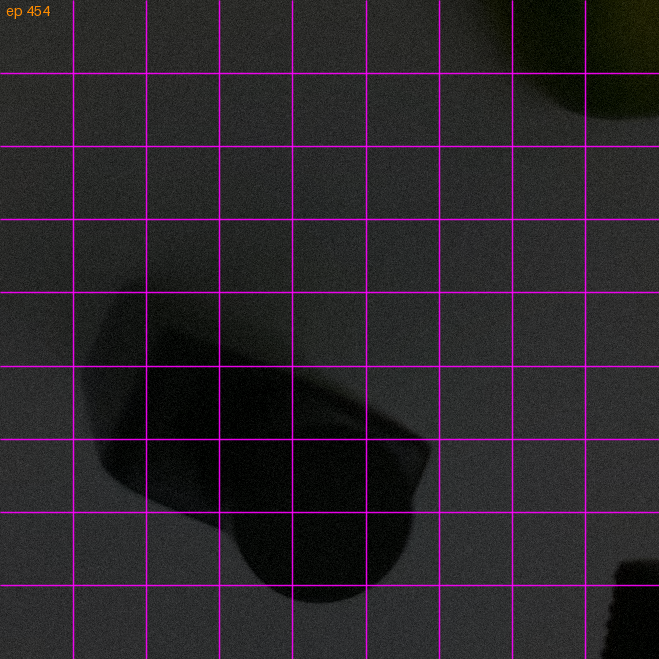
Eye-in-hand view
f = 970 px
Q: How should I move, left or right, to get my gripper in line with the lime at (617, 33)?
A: Easy: right.
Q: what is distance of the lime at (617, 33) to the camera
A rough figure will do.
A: I'd estimate 10in.
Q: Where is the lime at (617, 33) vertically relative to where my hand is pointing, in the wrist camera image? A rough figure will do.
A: 2in up in the wrist view.
